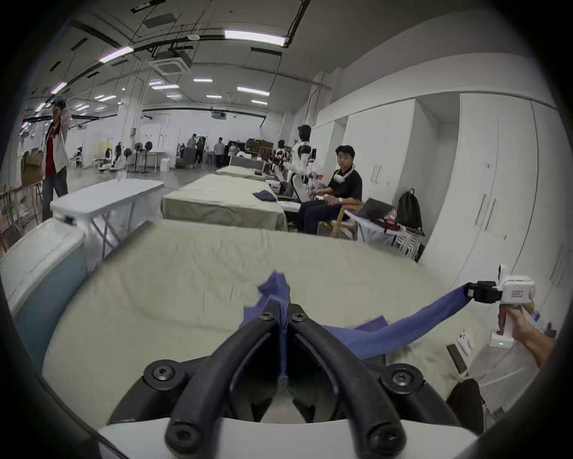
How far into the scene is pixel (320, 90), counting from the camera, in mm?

The depth is 5005 millimetres.

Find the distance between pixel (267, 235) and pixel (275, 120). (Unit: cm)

Just about 708.2 centimetres.

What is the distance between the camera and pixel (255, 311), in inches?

19.0 inches, roughly.

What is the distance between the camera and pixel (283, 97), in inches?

Pixel (283, 97) sits about 226.8 inches away.

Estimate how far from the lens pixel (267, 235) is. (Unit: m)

Its depth is about 1.009 metres.

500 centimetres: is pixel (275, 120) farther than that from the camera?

yep

